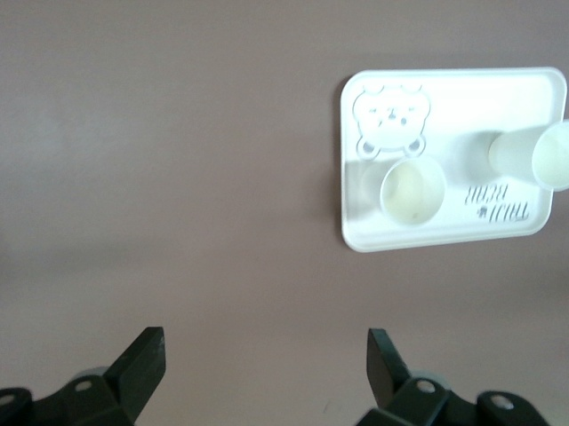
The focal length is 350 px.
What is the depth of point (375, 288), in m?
0.47
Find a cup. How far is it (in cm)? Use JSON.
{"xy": [407, 191], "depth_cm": 43.6}
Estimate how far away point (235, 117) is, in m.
0.40
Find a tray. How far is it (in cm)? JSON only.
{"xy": [445, 115], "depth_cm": 43.9}
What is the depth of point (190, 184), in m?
0.40
